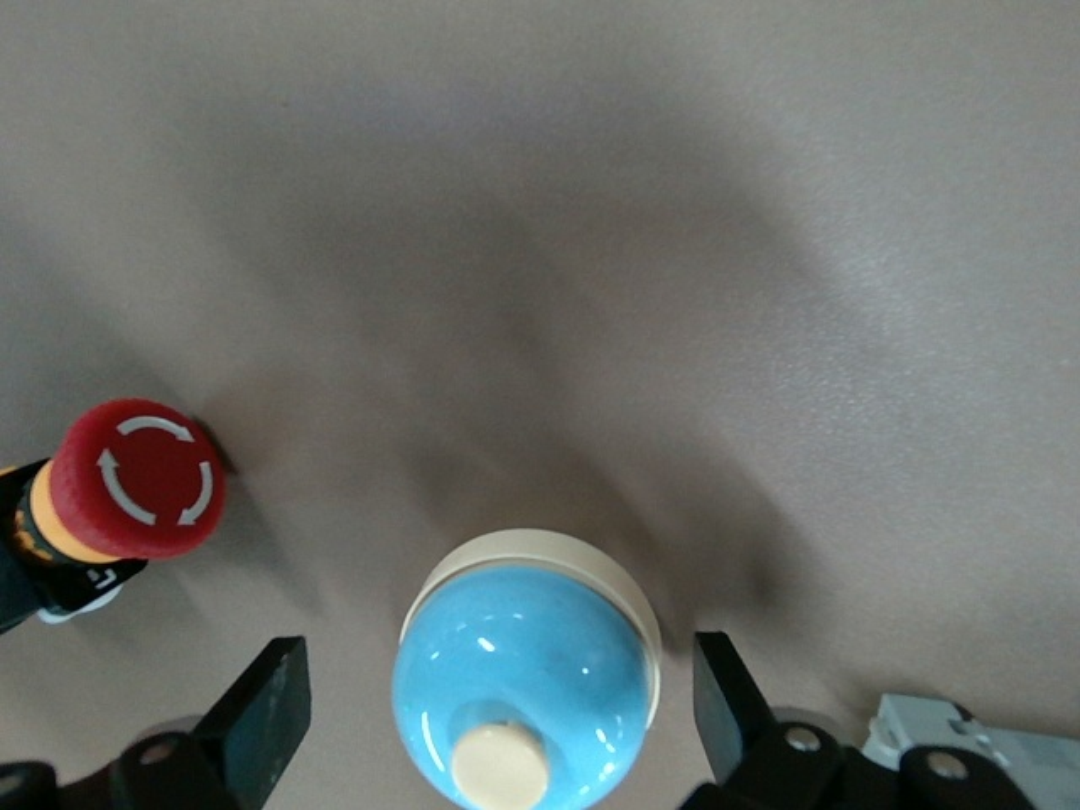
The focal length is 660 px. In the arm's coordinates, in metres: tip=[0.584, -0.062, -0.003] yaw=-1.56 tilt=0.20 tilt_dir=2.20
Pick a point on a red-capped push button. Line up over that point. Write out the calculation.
Red-capped push button: pixel (134, 481)
Where the gripper would land: (500, 645)
Error right in the image ≈ -0.076 m
Error up in the image ≈ 0.048 m
Image right, in the arm's axes = (cos(yaw), sin(yaw)) = (cos(-1.56), sin(-1.56)) = (0.011, -1.000)
Image up, in the arm's axes = (-sin(yaw), cos(yaw)) = (1.000, 0.011)
Move = error right · image right + error up · image up = -0.076 · (0.011, -1.000) + 0.048 · (1.000, 0.011) = (0.047, 0.077) m
New position = tip + move = (0.584, -0.062) + (0.047, 0.077) = (0.631, 0.015) m
Distance to move = √(0.047² + 0.077²) = 0.090 m
Lined up to begin with (within 0.02 m)? 0.090 ≥ 0.02, so no
